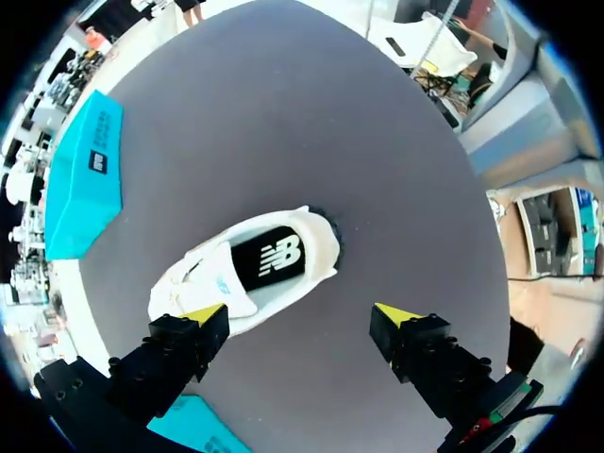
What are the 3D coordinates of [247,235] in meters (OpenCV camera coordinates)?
(-0.051, 0.004, 0.190)

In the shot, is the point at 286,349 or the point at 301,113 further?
the point at 301,113

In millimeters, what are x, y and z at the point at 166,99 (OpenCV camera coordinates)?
(-307, -302, 305)

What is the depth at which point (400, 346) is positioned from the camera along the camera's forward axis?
0.068m

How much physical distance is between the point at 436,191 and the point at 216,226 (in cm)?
33.5

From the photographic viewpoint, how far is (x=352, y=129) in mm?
267

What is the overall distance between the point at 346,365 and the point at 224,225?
0.274 metres

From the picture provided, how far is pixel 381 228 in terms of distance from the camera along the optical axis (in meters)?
0.254

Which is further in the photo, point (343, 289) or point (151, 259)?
point (151, 259)

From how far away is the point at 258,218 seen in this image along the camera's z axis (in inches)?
7.13

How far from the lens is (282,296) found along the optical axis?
173 mm

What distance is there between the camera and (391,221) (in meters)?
0.254

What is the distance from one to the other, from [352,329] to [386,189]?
0.660ft

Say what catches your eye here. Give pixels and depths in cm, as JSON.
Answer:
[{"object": "shoe", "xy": [255, 268], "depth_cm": 22.0}]

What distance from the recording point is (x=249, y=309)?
161mm

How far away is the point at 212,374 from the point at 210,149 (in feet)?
1.241

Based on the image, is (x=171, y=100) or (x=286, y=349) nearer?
(x=286, y=349)

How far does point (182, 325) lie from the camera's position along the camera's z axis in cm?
6.3
